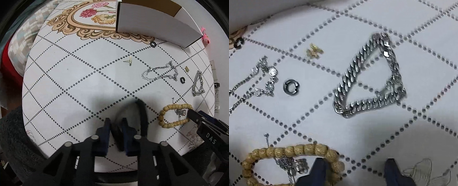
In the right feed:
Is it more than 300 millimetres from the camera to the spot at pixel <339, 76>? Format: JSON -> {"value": false}
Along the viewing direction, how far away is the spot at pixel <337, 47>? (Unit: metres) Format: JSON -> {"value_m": 0.138}
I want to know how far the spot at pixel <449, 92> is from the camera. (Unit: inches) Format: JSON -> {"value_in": 4.8}
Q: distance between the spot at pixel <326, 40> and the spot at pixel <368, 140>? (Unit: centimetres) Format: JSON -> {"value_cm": 9.2}
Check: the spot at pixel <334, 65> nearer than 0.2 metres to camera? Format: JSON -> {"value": true}
